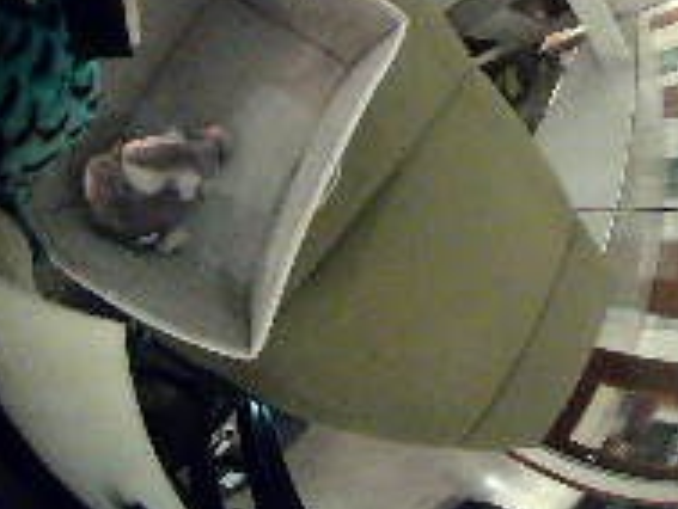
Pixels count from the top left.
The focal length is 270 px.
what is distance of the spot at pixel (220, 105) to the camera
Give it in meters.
approximately 0.296 m
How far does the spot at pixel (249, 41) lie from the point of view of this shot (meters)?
approximately 0.277 m
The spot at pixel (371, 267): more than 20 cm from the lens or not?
yes
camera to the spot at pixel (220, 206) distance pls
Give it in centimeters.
approximately 33.2 cm
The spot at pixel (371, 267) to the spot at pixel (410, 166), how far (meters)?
approximately 0.171 m
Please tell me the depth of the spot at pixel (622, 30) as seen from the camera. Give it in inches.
approximately 76.1 in
